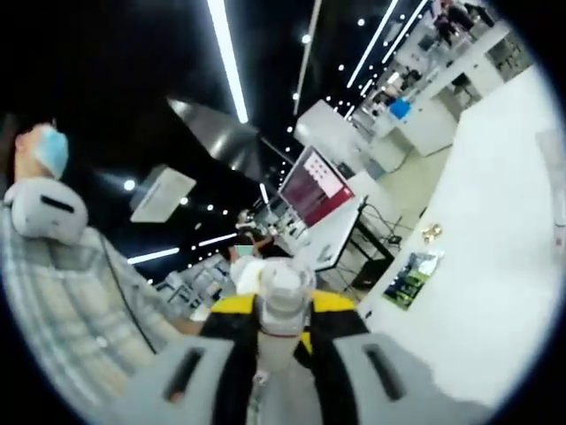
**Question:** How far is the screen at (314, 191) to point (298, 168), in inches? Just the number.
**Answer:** 4

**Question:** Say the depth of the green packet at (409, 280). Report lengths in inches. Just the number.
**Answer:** 13

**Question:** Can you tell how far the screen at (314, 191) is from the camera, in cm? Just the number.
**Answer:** 67

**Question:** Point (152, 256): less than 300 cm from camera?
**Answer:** Nope

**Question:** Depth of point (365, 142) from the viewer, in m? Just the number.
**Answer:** 3.43

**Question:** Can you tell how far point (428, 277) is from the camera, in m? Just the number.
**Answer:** 0.29

